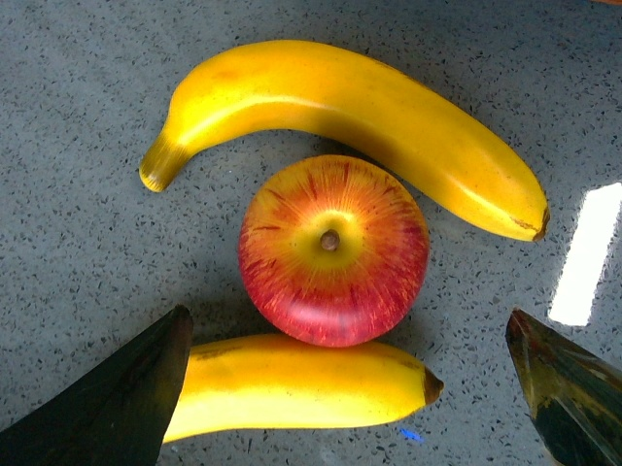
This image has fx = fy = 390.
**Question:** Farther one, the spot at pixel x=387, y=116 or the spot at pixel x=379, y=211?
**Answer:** the spot at pixel x=387, y=116

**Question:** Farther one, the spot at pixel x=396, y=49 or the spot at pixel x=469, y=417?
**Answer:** the spot at pixel x=396, y=49

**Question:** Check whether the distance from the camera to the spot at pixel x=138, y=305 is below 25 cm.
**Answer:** yep

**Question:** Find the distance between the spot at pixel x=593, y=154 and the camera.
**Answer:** approx. 19.9 cm

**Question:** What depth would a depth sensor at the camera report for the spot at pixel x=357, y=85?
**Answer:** approx. 17.4 cm

